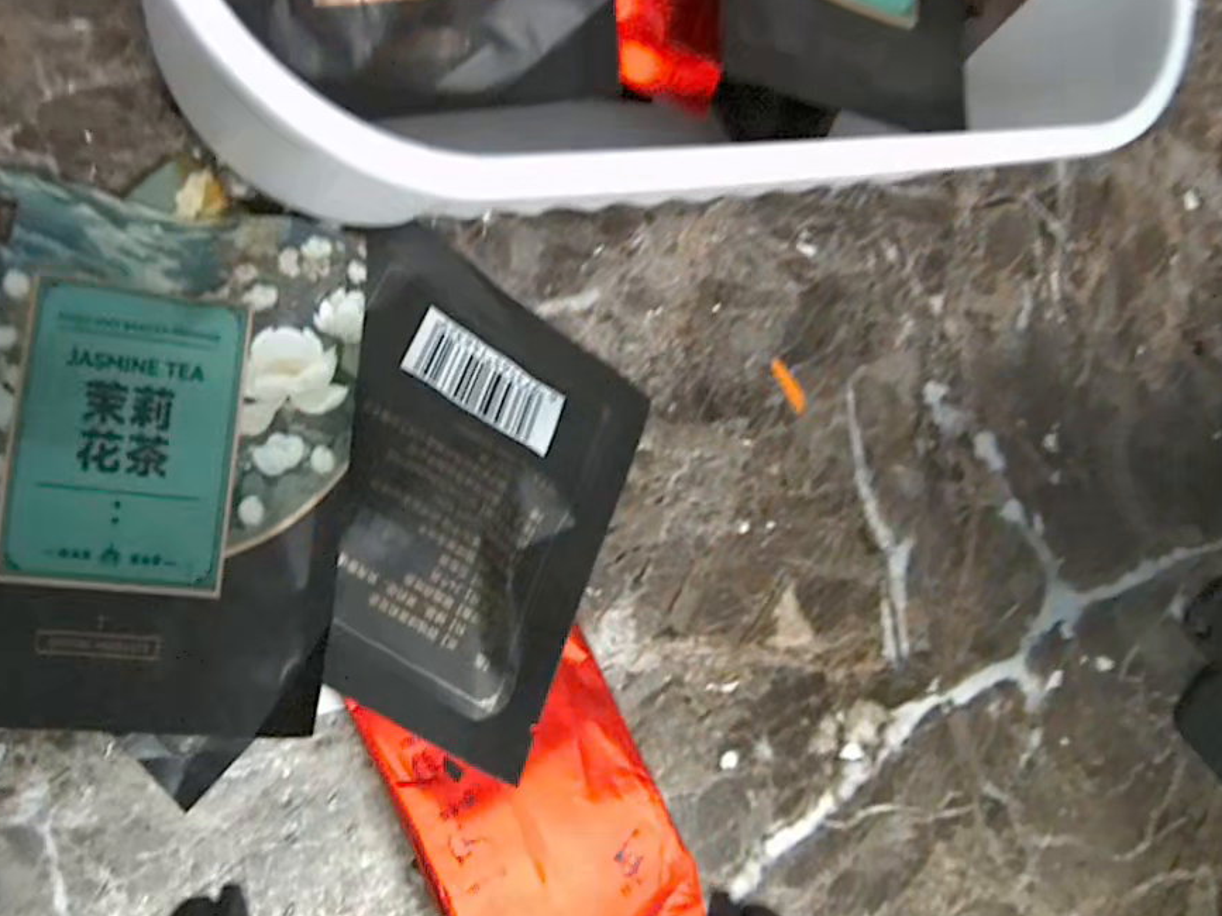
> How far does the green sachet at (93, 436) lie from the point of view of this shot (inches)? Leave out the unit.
6.4
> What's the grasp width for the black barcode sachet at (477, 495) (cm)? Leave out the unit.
5.6
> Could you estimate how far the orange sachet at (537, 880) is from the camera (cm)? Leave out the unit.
19.3
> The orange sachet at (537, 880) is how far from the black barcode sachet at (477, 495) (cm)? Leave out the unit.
7.4
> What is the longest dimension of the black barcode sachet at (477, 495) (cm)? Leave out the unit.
8.8
